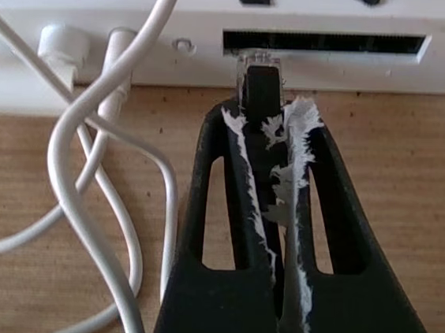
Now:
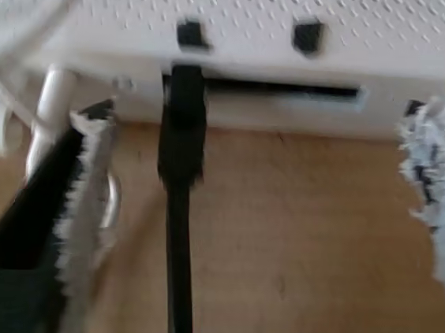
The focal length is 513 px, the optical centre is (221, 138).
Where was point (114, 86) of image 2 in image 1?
[174, 49]
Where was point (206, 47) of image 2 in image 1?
[267, 1]
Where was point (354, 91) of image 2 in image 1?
[416, 39]
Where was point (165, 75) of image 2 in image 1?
[226, 32]
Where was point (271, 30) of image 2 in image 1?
out of view
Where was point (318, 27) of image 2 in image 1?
out of view
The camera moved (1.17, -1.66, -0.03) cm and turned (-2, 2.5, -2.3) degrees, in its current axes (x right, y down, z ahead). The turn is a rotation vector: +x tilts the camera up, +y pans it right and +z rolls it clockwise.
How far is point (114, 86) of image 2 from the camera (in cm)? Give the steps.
Same point in image 1: (174, 49)
Lens distortion: small
With the camera's turn undone = (174, 49) rotated by (2, -2.5, 2.3) degrees = (155, 28)
Disparity in y = 28 - 86 = -58 px
Pixels from centre = 28 - 138 = -110 px
Depth = (focal length · move down - pixels from centre · move ahead) / disparity = (513 · (-1.66) - (-110) · (-0.03)) / (-58) = (-851.58 - 3.3) / (-58) = -854.88 / (-58) = 14.7 cm
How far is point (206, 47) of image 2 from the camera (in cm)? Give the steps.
Same point in image 1: (267, 1)
Lens distortion: small
With the camera's turn undone = (267, 1) rotated by (2, -2.5, 2.3) degrees = (251, -16)
Disparity in y = -16 - 47 = -63 px
Pixels from centre = -16 - 138 = -154 px
Depth = (focal length · move down - pixels from centre · move ahead) / disparity = (513 · (-1.66) - (-154) · (-0.03)) / (-63) = (-851.58 - 4.62) / (-63) = -856.2 / (-63) = 13.6 cm
